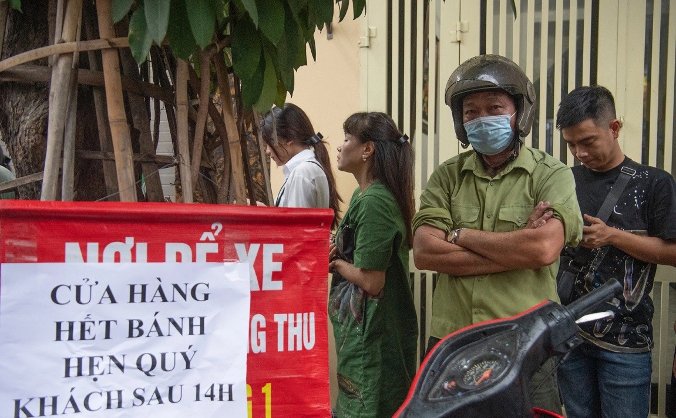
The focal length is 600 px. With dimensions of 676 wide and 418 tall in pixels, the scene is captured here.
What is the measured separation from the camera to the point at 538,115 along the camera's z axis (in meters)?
3.62

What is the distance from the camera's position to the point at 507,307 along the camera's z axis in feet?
6.59

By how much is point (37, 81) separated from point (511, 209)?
1525mm

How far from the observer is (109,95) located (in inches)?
54.0

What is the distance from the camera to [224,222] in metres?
1.34

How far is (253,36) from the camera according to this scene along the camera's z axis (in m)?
1.42

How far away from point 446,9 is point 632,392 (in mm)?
2425

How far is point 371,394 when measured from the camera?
254cm

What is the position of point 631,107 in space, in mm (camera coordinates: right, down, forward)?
(1692, -588, 3453)

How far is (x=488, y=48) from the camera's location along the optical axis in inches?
145

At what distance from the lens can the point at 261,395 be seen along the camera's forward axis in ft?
4.42

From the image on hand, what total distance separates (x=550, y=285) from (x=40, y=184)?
1650 mm

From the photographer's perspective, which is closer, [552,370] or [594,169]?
[552,370]

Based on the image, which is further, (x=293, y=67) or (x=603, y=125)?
(x=603, y=125)

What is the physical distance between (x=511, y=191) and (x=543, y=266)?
285 millimetres

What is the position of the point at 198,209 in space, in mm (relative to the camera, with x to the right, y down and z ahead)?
(-305, 1, 1304)

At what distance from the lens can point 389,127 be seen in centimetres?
294

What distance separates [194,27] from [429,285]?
271 centimetres

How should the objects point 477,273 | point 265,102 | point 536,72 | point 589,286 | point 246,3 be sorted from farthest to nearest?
point 536,72 → point 589,286 → point 477,273 → point 265,102 → point 246,3

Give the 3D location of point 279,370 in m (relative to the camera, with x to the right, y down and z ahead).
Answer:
(-0.13, 0.37, 1.37)

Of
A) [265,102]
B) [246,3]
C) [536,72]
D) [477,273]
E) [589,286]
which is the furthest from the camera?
[536,72]

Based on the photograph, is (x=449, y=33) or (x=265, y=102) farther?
(x=449, y=33)

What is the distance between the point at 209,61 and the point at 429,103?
251 cm
